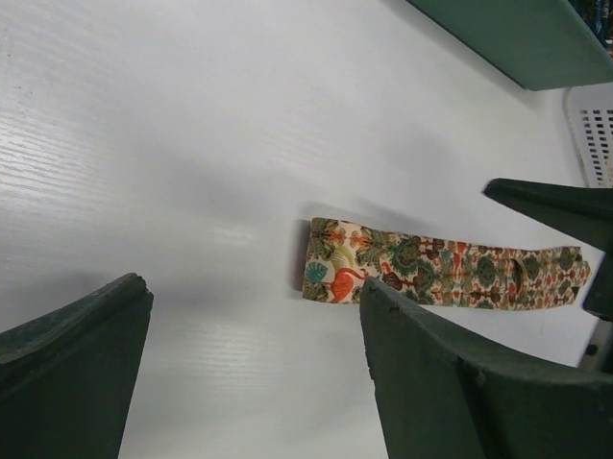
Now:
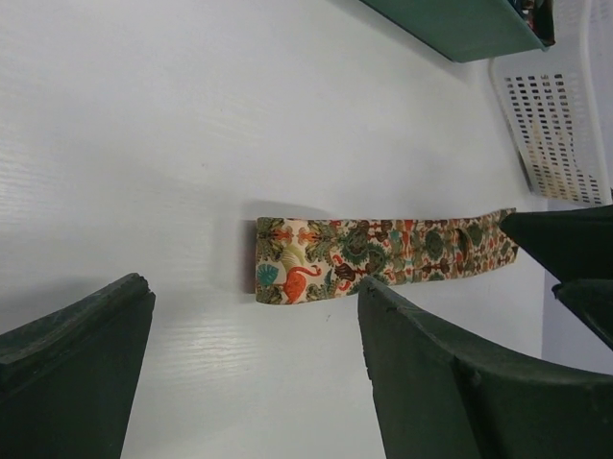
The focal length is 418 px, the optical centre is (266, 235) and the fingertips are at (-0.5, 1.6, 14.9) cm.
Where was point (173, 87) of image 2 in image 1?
[247, 88]
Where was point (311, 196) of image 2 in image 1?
[369, 205]
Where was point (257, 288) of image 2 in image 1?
[304, 285]
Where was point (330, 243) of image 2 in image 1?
[380, 250]
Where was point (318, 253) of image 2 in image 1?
[368, 257]
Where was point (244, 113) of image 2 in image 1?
[311, 119]
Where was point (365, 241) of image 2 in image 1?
[415, 255]
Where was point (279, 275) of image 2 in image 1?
[327, 273]
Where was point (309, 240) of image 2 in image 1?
[361, 244]
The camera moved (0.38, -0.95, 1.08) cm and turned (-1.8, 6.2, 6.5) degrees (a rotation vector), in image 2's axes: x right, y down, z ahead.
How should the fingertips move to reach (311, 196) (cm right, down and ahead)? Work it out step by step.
Match in image 1: (369, 205)
Lens distortion: small
Without the rotation = (369, 205) rotated by (1.8, -6.2, -6.5) degrees = (318, 184)
Shift in y = 184 − 196 = -12 px
Pixels from centre = 184 − 235 = -51 px
Depth = (focal length × move down − pixels from centre × move ahead) / shift = (418 × (-0.95) − (-51) × 1.08) / (-12) = (-397.1 − (-55.08)) / (-12) = -342.02 / (-12) = 28.5 cm
Right of the camera = (x − centre x) × depth / focal length = (311 − 266) × 28.5 / 418 = 3.1 cm
Down from the camera = (y − centre y) × depth / focal length = (196 − 235) × 28.5 / 418 = -2.7 cm
Offset = (right, down, depth) − fingertips = (3.1, -2.7, 28.5) − (-0.5, 1.6, 14.9) = (3.6, -4.3, 13.6) cm
Between the fingers? no
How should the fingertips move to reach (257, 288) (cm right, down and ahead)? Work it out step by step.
Match in image 1: (304, 285)
Lens distortion: small
Without the rotation = (304, 285) rotated by (1.8, -6.2, -6.5) degrees = (263, 270)
Shift in y = 270 − 288 = -18 px
Pixels from centre = 270 − 235 = 35 px
Depth = (focal length × move down − pixels from centre × move ahead) / shift = (418 × (-0.95) − 35 × 1.08) / (-18) = (-397.1 − 37.8) / (-18) = -434.9 / (-18) = 24.2 cm
Right of the camera = (x − centre x) × depth / focal length = (257 − 266) × 24.2 / 418 = -0.5 cm
Down from the camera = (y − centre y) × depth / focal length = (288 − 235) × 24.2 / 418 = 3.1 cm
Offset = (right, down, depth) − fingertips = (-0.5, 3.1, 24.2) − (-0.5, 1.6, 14.9) = (0.0, 1.5, 9.3) cm
Between the fingers? no
